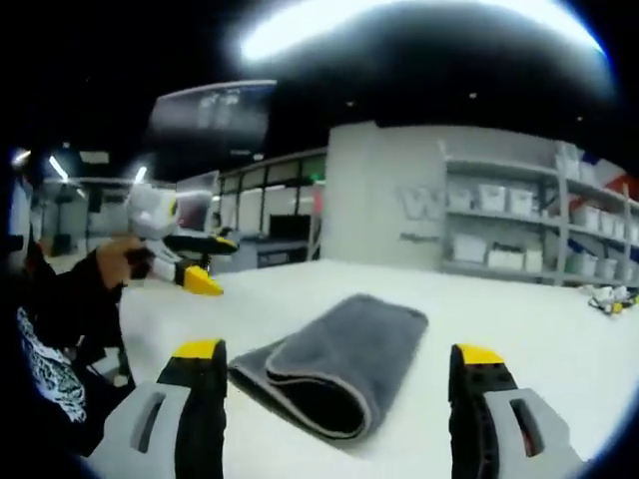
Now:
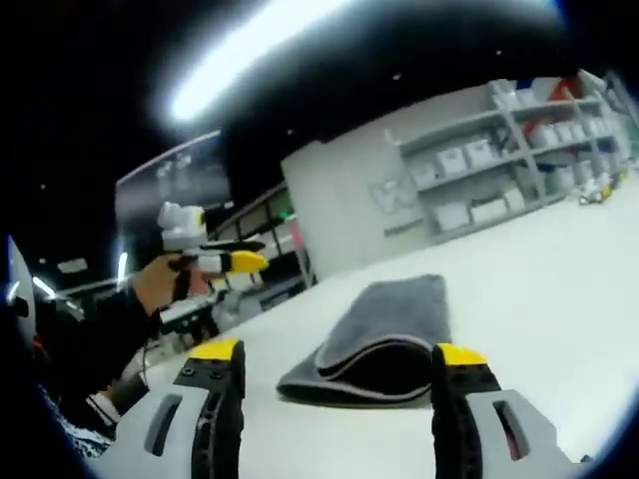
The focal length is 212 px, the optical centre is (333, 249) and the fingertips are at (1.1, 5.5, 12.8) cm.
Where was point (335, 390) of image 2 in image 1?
[274, 399]
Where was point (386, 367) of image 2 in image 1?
[323, 403]
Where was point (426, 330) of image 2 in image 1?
[377, 381]
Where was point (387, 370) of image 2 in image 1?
[324, 406]
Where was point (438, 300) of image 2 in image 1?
[408, 345]
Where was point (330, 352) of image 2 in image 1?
[282, 358]
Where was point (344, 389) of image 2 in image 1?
[282, 402]
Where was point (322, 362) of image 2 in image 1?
[271, 366]
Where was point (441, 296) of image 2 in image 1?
[414, 341]
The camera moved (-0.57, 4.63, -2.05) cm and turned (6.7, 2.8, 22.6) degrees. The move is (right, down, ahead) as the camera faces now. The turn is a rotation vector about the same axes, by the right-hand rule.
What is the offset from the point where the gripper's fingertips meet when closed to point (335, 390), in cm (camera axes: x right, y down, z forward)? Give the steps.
Match in image 1: (274, 399)
Lens distortion: too large to triangulate
Depth by eye ≈ 17.7 cm
Right of the camera ≈ 0.3 cm
Down from the camera ≈ 14.1 cm
From the fingertips = (right, down, depth) - fingertips = (0.3, 14.1, 17.7) - (1.1, 5.5, 12.8) = (-0.8, 8.6, 4.9) cm
If I closed now, would that point be between the fingertips? no
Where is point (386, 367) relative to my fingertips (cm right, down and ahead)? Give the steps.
Match in image 1: (323, 403)
Lens distortion: too large to triangulate
Depth by eye ≈ 17.2 cm
Right of the camera ≈ 5.0 cm
Down from the camera ≈ 11.1 cm
From the fingertips = (right, down, depth) - fingertips = (5.0, 11.1, 17.2) - (1.1, 5.5, 12.8) = (3.9, 5.6, 4.4) cm
If I closed now, would that point be between the fingertips? no
